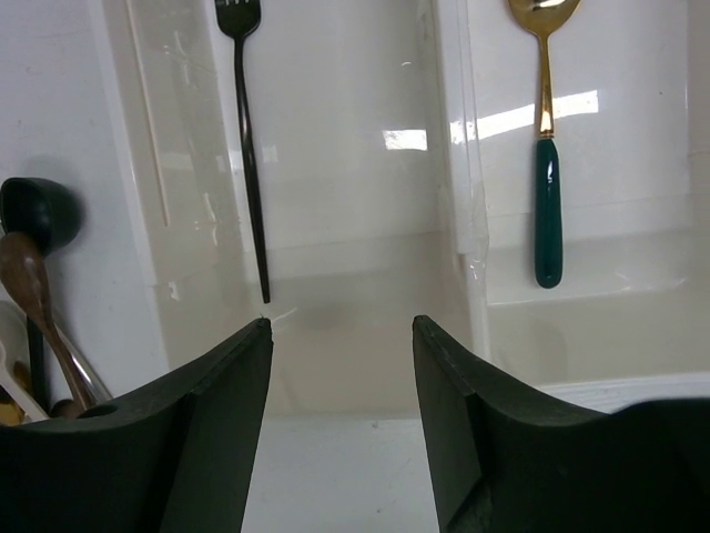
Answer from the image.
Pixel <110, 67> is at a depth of 6.9 inches.
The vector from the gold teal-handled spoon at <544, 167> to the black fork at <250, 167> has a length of 6.6 inches.
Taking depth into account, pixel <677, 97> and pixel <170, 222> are 10.6 inches apart.
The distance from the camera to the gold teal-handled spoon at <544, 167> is 9.3 inches.
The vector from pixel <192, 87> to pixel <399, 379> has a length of 7.3 inches.
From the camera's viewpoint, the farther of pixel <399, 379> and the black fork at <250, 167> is the black fork at <250, 167>.
